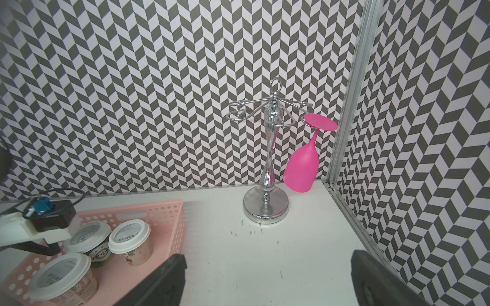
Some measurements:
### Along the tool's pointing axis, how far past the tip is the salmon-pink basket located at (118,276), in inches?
6.2 inches in the pointing direction.

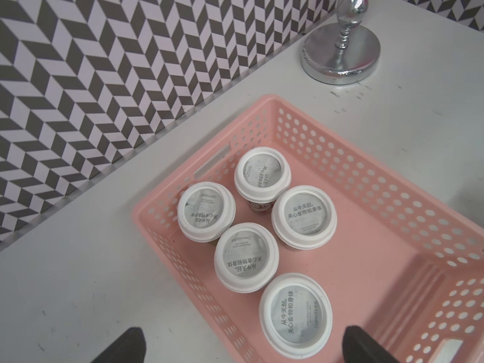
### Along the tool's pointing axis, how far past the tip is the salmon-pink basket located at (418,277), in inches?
5.8 inches in the pointing direction.

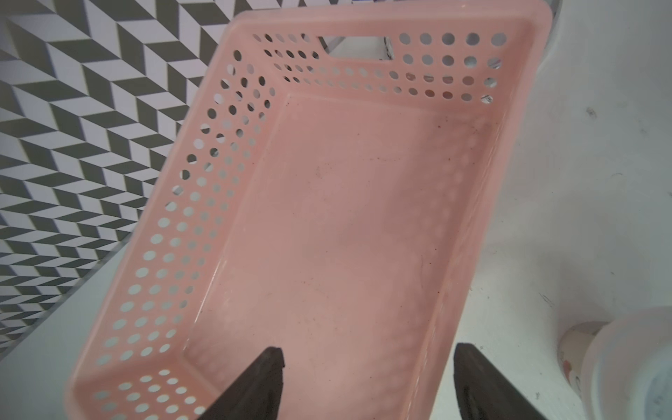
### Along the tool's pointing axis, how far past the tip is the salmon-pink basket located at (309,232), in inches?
5.6 inches in the pointing direction.

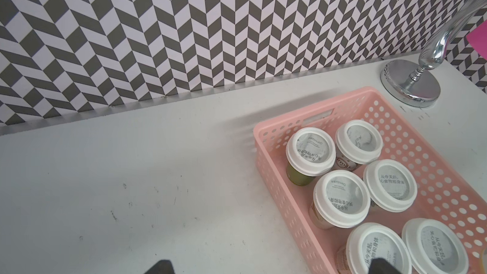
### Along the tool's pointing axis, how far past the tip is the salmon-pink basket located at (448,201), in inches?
7.3 inches in the pointing direction.

